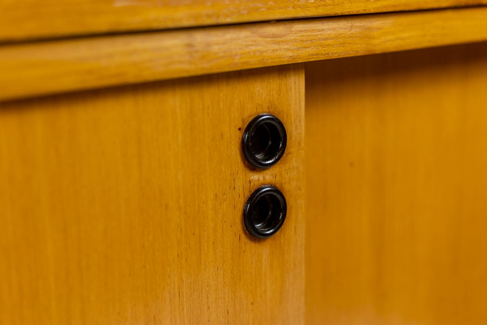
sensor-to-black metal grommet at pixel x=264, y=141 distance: 0.45 meters
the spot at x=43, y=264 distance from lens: 0.38 meters
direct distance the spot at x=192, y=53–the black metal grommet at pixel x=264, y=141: 0.08 meters
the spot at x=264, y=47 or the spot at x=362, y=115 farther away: the spot at x=362, y=115
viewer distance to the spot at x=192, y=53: 0.39 meters
